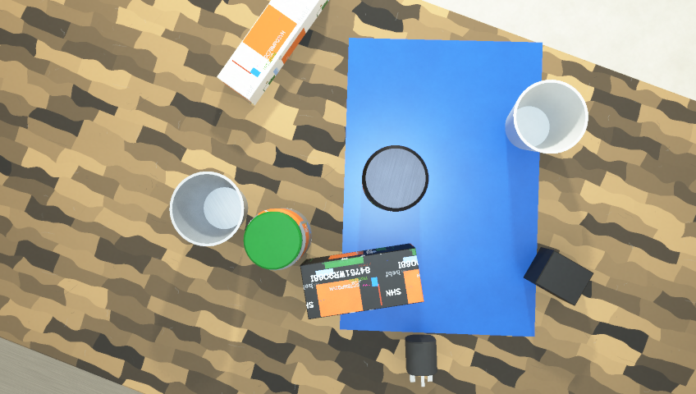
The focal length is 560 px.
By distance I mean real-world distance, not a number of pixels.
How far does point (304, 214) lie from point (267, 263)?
0.404 feet

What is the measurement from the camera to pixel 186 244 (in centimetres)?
73.2

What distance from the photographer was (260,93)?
0.721 m

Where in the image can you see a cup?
(547, 117)

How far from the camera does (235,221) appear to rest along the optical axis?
72.7 centimetres

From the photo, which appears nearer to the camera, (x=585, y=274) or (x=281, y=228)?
(x=281, y=228)

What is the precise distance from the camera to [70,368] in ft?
3.187

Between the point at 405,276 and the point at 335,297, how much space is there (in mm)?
86

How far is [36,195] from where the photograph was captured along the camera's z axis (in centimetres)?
73.8

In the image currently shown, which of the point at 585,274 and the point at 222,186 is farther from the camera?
the point at 222,186

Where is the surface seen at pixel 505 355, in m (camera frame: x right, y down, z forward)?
(0.204, 0.205, 0.720)

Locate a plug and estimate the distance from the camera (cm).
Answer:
(421, 357), 67.9 cm

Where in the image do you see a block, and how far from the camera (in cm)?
(558, 275), 66.7 cm

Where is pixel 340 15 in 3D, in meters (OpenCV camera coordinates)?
(-0.010, -0.238, 0.730)

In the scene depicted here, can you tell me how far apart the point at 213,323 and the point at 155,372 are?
0.100m

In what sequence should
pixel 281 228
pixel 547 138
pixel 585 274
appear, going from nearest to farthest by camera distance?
pixel 281 228, pixel 585 274, pixel 547 138

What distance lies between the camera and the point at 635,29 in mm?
1411

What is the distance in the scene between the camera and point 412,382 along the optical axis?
27.90 inches

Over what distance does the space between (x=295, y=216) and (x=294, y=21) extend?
0.244 metres

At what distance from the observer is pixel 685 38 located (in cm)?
140.8
